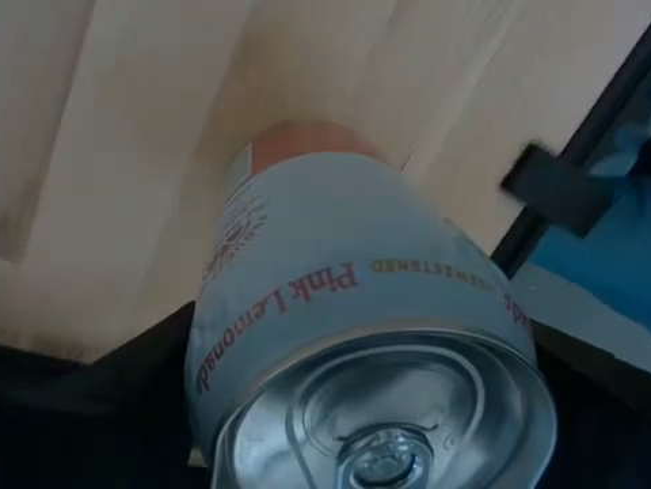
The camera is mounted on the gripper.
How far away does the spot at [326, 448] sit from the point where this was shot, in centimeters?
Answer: The spot at [326, 448] sits about 7.2 cm away.
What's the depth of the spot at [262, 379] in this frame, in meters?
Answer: Close to 0.060 m.
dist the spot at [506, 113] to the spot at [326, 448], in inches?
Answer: Approximately 6.9 in.
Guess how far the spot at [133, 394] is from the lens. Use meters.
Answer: The spot at [133, 394] sits about 0.063 m away.
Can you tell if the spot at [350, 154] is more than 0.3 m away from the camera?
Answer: Nope
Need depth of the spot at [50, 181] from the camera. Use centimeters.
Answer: Roughly 16.2 cm from the viewpoint.
